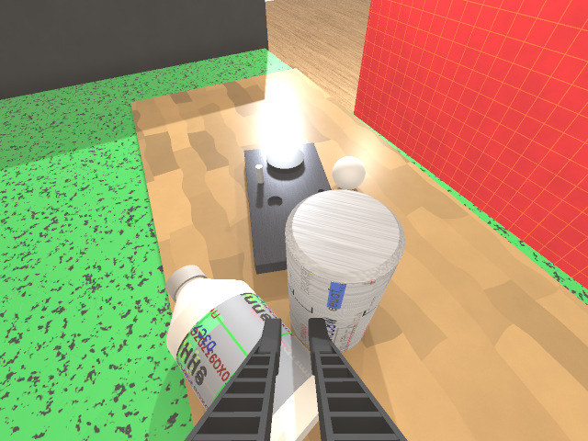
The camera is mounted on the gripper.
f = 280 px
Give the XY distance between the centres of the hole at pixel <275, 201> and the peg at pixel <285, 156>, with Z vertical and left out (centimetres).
7
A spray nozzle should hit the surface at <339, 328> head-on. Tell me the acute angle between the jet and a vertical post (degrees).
90
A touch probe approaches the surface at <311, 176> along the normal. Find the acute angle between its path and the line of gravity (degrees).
0
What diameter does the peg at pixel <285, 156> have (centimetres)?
5
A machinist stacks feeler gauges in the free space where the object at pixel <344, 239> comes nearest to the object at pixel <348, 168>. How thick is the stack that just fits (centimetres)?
12
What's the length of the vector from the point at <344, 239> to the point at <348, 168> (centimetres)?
19
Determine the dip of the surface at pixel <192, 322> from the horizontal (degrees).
21
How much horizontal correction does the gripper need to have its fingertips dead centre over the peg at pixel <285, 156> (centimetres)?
24
